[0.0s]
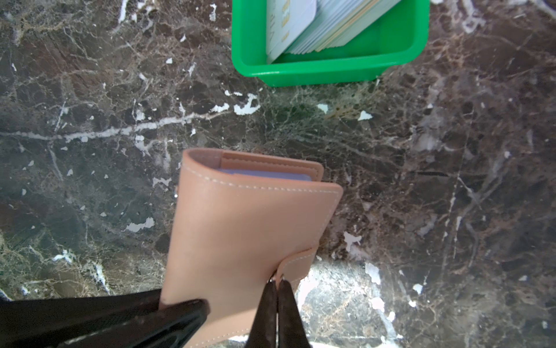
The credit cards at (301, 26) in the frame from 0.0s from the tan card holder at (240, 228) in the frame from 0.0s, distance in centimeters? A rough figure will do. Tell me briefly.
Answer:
About 10 centimeters, straight-line.
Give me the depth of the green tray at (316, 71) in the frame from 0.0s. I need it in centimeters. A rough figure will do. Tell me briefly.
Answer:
The camera is 10 centimeters from the green tray at (316, 71) in the frame from 0.0s.
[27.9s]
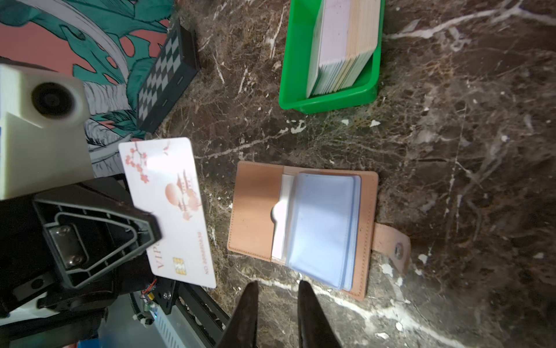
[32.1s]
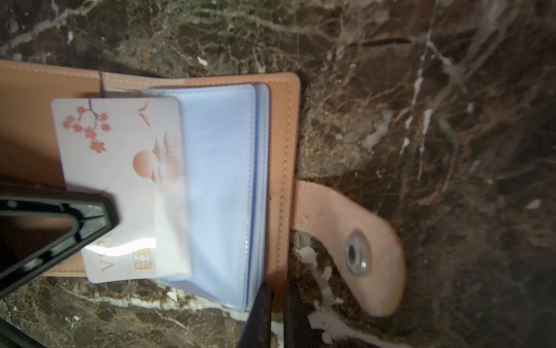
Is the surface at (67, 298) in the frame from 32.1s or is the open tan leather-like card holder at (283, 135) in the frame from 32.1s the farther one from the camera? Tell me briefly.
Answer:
The surface at (67, 298) in the frame from 32.1s, by depth.
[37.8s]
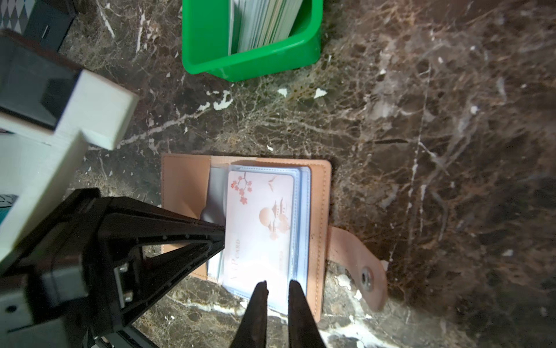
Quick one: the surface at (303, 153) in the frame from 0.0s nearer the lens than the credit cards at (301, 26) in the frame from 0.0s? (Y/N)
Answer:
N
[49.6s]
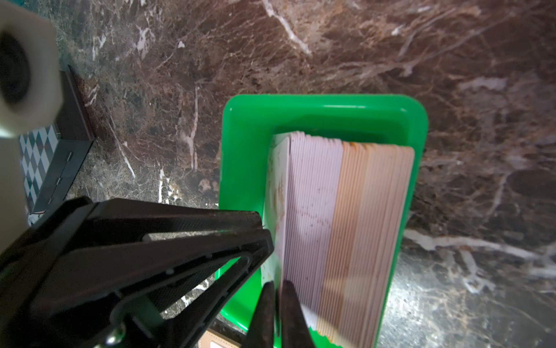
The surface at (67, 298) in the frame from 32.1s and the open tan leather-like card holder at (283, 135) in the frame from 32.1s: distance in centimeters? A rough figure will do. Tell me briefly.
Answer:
The distance is about 20 centimeters.
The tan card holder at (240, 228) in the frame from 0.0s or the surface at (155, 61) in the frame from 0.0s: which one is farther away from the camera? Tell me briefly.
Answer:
The farther one is the surface at (155, 61) in the frame from 0.0s.
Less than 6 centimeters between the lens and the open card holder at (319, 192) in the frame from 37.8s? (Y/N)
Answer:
N
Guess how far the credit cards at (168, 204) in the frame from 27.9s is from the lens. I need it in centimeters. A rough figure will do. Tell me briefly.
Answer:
11 centimeters or so.
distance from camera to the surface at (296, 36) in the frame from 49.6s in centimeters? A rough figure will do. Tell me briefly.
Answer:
Depth: 13 centimeters.
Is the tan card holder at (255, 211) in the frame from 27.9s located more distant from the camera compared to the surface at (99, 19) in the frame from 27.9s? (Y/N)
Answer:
N
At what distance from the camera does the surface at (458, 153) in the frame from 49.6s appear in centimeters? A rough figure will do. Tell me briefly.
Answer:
About 9 centimeters.
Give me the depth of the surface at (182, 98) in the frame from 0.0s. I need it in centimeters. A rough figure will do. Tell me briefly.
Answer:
Roughly 16 centimeters from the viewpoint.
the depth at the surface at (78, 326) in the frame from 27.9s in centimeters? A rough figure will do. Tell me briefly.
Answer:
Close to 57 centimeters.
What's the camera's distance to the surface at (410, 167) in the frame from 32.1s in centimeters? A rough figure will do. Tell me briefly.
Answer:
It's roughly 8 centimeters from the lens.
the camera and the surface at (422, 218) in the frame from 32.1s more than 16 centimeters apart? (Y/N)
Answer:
N
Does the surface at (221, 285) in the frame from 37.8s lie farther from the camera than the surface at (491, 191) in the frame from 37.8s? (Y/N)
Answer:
Y
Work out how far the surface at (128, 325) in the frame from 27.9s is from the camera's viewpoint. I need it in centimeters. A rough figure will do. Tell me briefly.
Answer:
47 centimeters or so.
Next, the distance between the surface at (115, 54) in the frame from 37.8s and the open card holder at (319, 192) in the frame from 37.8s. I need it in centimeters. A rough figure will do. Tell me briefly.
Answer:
roughly 29 centimeters
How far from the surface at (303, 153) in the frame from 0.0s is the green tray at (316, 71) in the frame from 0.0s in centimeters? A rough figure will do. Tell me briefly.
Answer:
5 centimeters
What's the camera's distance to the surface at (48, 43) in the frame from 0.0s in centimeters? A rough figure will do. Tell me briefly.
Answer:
About 19 centimeters.
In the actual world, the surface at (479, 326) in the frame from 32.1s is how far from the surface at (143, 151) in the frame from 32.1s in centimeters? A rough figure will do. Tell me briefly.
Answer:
It comes to 16 centimeters.
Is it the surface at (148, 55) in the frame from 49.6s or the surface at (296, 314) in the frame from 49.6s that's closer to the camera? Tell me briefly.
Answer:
It looks like the surface at (296, 314) in the frame from 49.6s is nearer.
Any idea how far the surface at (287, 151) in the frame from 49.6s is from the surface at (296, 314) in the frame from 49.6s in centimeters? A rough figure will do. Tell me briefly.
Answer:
Around 6 centimeters.
